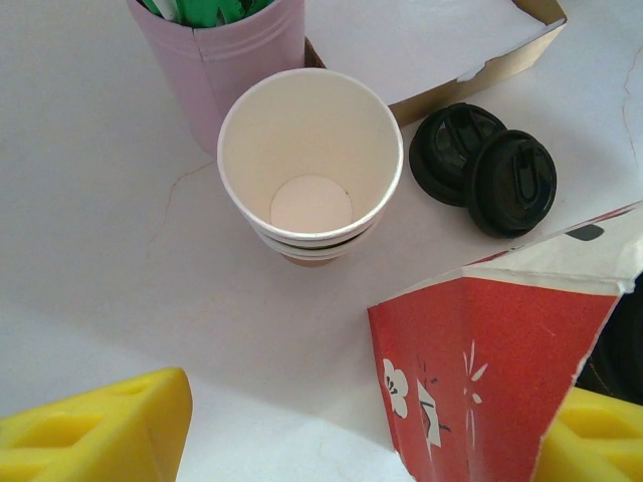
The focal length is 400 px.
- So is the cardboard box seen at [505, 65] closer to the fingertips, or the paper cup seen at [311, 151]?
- Closer one's the paper cup.
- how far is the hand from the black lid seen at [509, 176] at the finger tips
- roughly 0.270 m
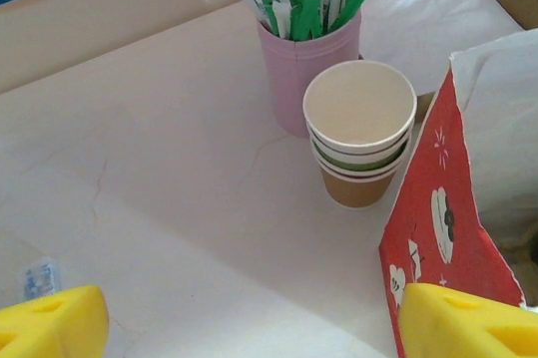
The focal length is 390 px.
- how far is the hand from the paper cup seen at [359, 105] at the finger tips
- roughly 0.254 m
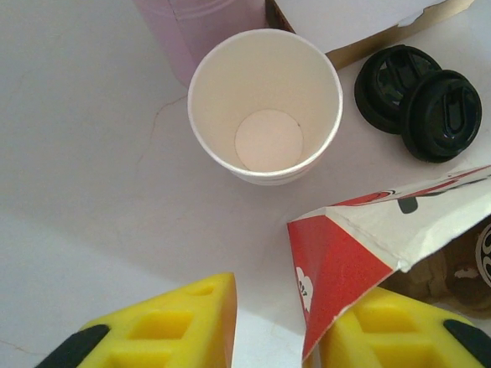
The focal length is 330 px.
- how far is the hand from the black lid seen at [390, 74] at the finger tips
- roughly 0.282 m
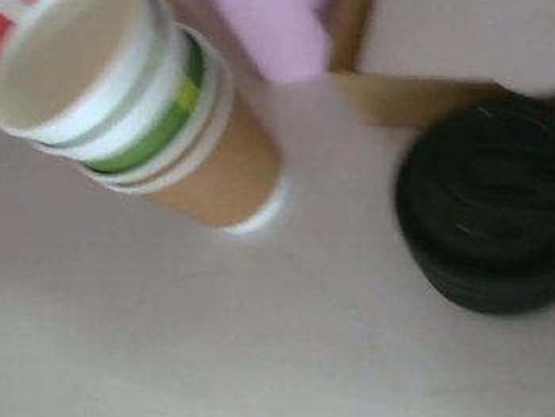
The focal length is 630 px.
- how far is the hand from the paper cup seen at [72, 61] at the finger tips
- roughly 0.217 m
